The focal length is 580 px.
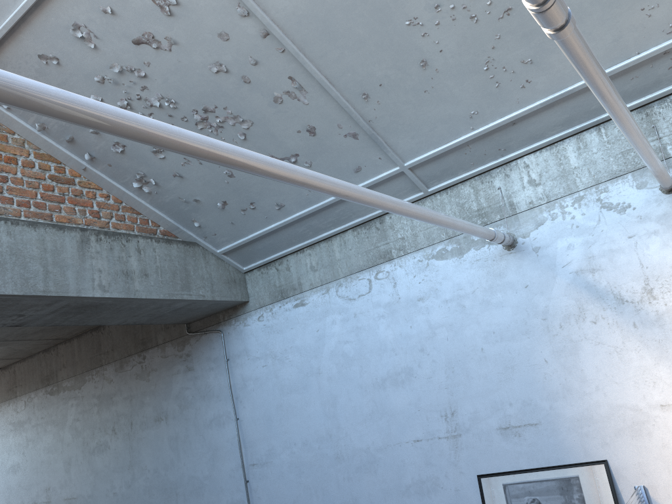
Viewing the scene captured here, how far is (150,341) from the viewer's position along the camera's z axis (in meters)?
7.88

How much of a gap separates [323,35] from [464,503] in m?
4.09

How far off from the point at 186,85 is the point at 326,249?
2317mm

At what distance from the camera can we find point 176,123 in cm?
508

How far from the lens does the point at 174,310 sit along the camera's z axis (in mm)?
6520

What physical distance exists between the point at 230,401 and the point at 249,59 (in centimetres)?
411

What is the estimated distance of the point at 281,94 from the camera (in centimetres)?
475

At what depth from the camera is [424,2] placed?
4.01m

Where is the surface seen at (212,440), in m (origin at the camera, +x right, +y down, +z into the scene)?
(-1.49, 2.27, 7.03)

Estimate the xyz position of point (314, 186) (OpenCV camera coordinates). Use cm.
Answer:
(-11, -32, 280)

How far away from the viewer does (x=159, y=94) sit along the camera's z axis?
15.8 feet

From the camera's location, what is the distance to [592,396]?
461cm

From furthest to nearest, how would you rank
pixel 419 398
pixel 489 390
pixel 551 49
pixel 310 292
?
pixel 310 292
pixel 419 398
pixel 489 390
pixel 551 49

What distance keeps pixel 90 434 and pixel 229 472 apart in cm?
289

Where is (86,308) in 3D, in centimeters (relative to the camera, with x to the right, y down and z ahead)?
(-240, 54, 559)

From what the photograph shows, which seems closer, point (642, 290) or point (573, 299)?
point (642, 290)

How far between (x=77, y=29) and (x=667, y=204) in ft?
15.2

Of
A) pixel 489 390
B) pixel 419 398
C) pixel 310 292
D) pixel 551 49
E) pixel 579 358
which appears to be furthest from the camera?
pixel 310 292

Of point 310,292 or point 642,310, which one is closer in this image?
point 642,310

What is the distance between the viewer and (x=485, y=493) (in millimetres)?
5003

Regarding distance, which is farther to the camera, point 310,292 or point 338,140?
point 310,292

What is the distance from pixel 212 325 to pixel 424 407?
2.99 meters

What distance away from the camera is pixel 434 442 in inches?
211
